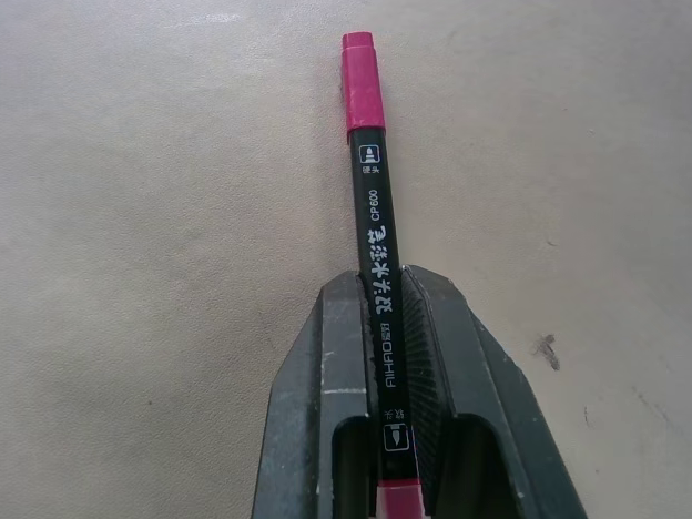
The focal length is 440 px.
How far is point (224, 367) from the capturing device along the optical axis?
98 millimetres

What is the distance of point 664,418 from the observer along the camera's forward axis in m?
0.103

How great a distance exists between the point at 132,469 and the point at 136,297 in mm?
37

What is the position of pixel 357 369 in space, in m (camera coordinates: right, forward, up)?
(0.002, 0.065, -0.016)

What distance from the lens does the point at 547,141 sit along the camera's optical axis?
0.407 ft

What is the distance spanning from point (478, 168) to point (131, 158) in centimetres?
9.2

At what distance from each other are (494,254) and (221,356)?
0.071 meters

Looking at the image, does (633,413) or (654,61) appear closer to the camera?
(633,413)

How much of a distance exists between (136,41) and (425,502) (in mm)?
137

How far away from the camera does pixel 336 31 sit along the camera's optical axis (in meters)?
0.128

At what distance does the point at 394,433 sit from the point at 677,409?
0.240 ft

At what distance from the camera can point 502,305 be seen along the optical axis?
0.357ft

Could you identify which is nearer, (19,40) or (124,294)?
(124,294)

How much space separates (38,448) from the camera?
9.2 cm

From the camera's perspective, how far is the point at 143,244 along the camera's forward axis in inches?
4.19

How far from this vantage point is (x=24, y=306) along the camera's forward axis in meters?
0.101

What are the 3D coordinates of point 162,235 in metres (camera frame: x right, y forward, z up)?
(-0.045, 0.107, 0.006)

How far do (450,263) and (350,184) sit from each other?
0.106ft

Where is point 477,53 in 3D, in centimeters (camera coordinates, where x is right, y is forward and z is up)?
(3.9, 13.1, 6.2)

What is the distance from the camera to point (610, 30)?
137 mm
